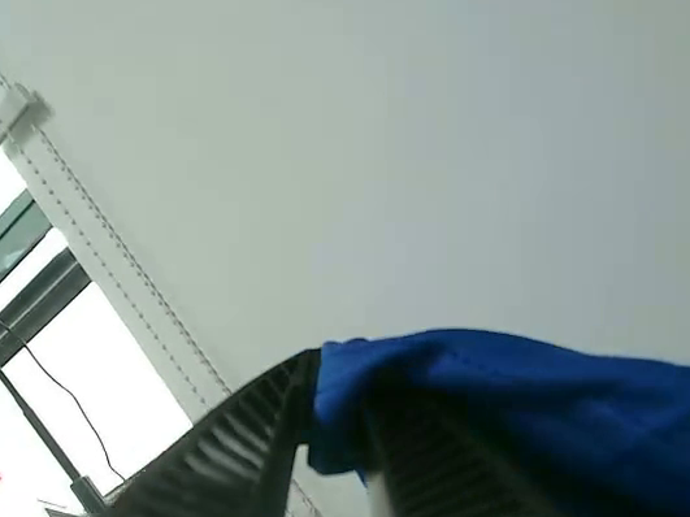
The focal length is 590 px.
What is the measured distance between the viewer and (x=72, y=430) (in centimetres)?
136.1

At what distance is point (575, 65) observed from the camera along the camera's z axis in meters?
0.529

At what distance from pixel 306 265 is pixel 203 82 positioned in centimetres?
23.1

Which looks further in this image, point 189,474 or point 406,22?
point 406,22

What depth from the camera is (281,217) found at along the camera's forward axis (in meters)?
0.628

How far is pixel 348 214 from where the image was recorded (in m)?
0.605

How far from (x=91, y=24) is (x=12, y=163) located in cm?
19.4

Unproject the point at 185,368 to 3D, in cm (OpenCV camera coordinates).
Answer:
(-18.0, 12.4, 66.8)

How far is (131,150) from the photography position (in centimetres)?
68.0

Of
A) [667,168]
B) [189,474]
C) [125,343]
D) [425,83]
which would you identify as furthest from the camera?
[125,343]

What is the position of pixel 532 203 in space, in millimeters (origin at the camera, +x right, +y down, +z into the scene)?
(175, -52, 546)

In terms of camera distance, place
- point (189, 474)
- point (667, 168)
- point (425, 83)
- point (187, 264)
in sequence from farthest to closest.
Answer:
point (187, 264) → point (425, 83) → point (667, 168) → point (189, 474)

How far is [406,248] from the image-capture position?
1.926 feet

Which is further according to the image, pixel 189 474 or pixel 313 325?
pixel 313 325

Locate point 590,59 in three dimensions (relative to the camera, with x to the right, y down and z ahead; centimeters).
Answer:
(22.0, -17.9, 52.5)

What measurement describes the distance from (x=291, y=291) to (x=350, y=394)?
1.682ft

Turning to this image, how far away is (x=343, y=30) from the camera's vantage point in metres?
0.597

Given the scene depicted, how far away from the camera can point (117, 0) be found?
675 mm

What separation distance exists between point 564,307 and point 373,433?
478 millimetres

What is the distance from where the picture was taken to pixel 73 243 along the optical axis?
703 mm

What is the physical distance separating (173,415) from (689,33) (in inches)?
45.94

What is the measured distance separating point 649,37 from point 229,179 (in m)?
0.428

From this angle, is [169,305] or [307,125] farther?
[169,305]
